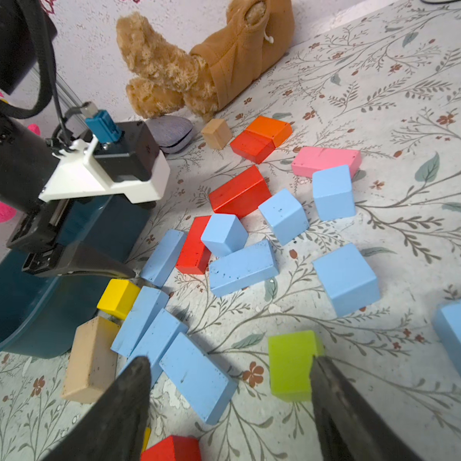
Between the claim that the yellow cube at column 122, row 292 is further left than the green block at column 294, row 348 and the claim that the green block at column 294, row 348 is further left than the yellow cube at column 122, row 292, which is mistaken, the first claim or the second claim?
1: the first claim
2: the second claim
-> 2
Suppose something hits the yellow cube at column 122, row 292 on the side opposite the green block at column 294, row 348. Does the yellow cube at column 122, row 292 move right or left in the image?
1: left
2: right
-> 2
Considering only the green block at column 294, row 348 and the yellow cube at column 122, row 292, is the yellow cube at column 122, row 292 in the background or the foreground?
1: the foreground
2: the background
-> 2
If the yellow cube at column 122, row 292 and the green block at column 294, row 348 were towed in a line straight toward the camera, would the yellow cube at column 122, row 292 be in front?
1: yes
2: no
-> 2
